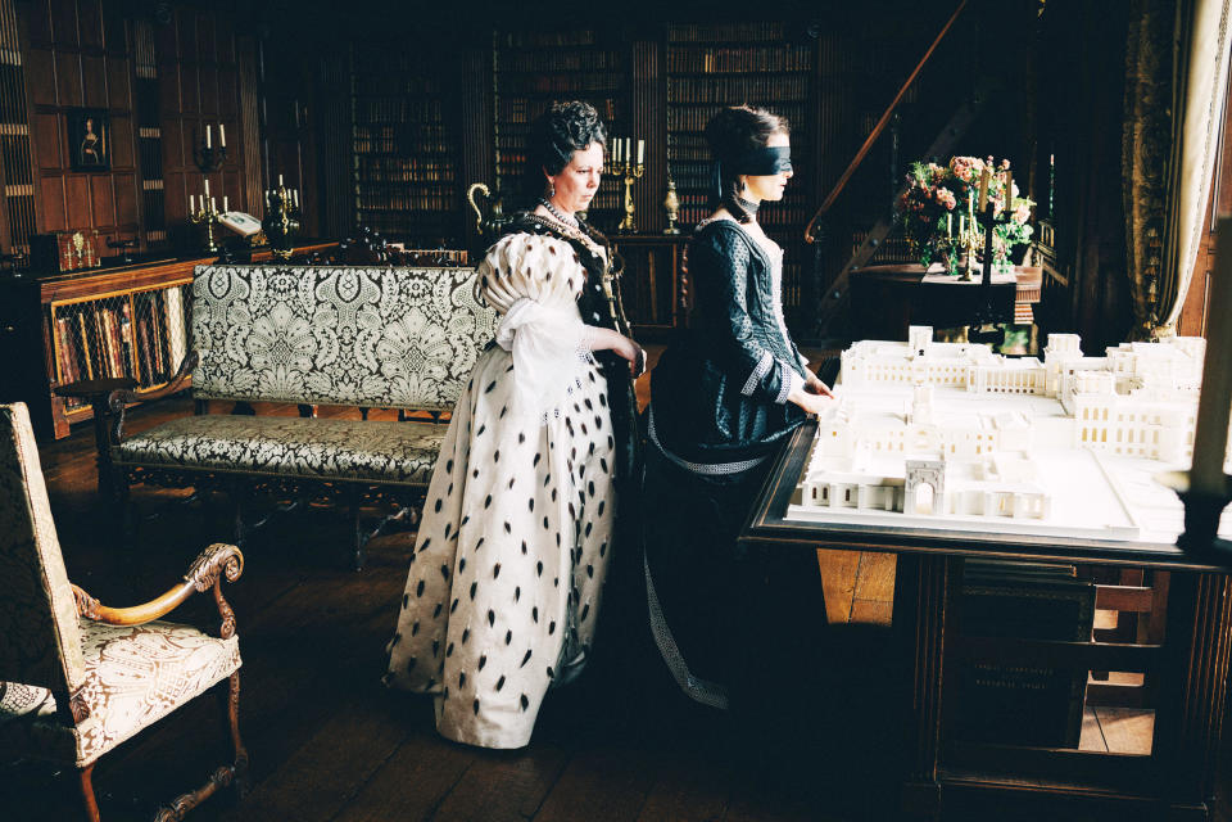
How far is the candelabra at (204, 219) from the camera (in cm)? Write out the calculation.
Endpoints: (204, 192), (204, 250)
Real size ≈ 38.6 cm
Size in pixels = 250 - 192 = 58 px
Focal length ≈ 1050 px
Depth = focal length * real size / size in pixels = 1050 * 38.6 / 58 = 698.8 cm
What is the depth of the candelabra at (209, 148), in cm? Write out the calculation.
Endpoints: (210, 123), (210, 173)
Real size ≈ 38.2 cm
Size in pixels = 173 - 123 = 50 px
Depth = focal length * real size / size in pixels = 1050 * 38.2 / 50 = 802.2 cm
